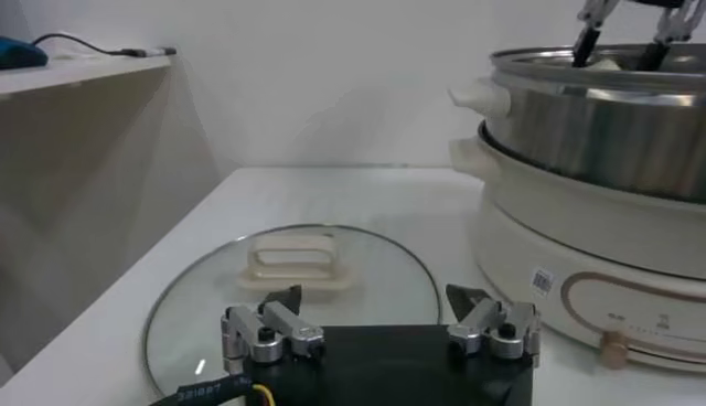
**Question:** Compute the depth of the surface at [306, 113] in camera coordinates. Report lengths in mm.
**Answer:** The surface at [306, 113] sits about 664 mm away.

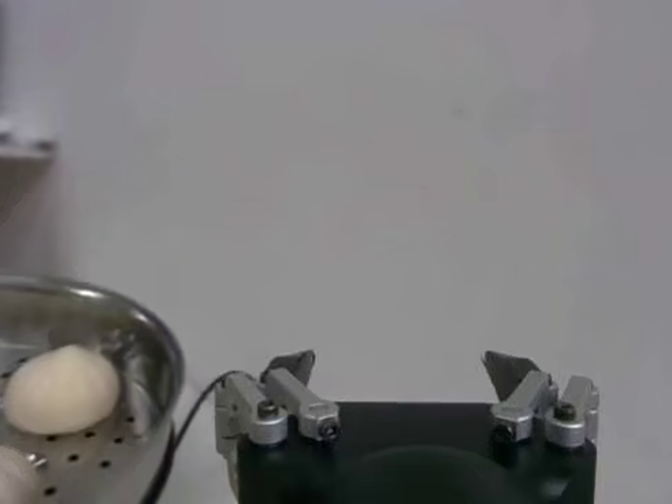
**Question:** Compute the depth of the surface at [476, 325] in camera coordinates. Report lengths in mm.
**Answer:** The surface at [476, 325] sits about 394 mm away.

